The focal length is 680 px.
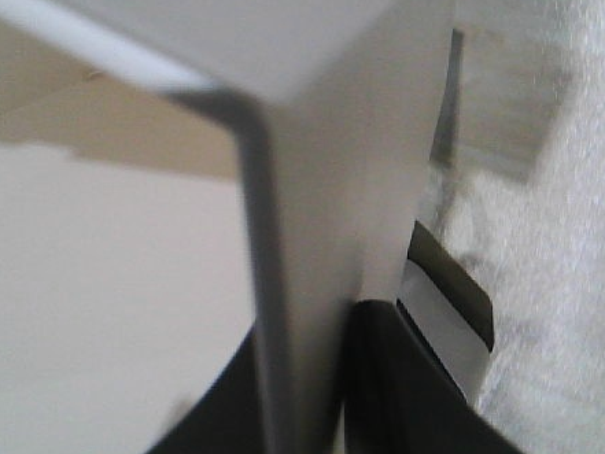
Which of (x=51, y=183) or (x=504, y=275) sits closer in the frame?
(x=51, y=183)

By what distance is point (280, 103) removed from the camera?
7.2 centimetres

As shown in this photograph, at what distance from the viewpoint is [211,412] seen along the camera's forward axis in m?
0.083

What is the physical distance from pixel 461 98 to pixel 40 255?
1.735 ft

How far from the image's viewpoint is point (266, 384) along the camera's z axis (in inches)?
3.50

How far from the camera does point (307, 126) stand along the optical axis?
0.268ft

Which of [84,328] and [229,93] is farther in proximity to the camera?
[84,328]

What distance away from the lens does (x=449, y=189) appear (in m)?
0.799

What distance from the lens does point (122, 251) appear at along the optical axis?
339mm

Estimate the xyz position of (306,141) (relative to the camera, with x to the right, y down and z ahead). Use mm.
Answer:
(1, -10, 83)

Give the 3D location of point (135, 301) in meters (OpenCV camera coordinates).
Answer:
(-0.077, 0.034, 0.317)

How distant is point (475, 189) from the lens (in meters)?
0.777

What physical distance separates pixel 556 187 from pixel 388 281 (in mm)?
564

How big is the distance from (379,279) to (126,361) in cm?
15.8

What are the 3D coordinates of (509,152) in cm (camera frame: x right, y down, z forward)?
(23.0, -8.2, 74.3)

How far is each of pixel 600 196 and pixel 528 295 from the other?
0.139m

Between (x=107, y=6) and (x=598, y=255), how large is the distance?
72.4 cm

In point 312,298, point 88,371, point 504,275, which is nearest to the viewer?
point 312,298

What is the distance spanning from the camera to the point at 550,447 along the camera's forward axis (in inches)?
27.34

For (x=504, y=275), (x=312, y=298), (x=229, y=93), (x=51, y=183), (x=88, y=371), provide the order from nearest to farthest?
1. (x=229, y=93)
2. (x=312, y=298)
3. (x=88, y=371)
4. (x=51, y=183)
5. (x=504, y=275)

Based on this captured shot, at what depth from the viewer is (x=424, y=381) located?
89 millimetres
